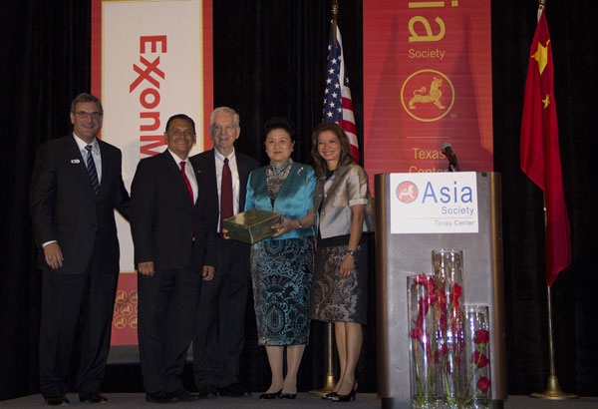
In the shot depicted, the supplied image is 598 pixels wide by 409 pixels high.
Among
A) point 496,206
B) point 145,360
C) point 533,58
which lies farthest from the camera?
point 533,58

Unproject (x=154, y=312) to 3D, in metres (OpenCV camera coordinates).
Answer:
(-0.86, 0.65, 4.00)

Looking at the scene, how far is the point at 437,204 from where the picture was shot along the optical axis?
129 inches

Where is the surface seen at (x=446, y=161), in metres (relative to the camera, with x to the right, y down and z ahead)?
(1.07, -0.32, 4.89)

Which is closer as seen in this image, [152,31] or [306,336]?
[306,336]

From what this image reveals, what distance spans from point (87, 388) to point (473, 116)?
3.21 meters

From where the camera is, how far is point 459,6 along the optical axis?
4992 mm

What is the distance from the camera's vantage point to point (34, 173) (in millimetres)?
4168

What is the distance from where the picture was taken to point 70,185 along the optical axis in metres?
4.09

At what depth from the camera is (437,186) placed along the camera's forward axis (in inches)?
129

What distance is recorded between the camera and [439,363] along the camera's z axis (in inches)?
118

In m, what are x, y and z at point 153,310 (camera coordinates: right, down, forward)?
(-0.87, 0.63, 4.00)

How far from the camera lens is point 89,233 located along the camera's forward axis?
406 cm

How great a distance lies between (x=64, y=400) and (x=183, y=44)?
2.72 m

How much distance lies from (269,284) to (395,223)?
1135mm

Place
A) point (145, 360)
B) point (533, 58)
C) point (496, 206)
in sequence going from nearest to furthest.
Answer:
point (496, 206) → point (145, 360) → point (533, 58)

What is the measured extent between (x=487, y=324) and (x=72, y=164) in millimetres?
2633

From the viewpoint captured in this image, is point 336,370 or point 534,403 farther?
point 336,370

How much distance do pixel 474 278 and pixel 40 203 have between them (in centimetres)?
257

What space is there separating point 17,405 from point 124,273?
1.25 meters

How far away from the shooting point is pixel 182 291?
161 inches

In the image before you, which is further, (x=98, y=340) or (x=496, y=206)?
(x=98, y=340)

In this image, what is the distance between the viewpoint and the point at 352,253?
12.9 ft
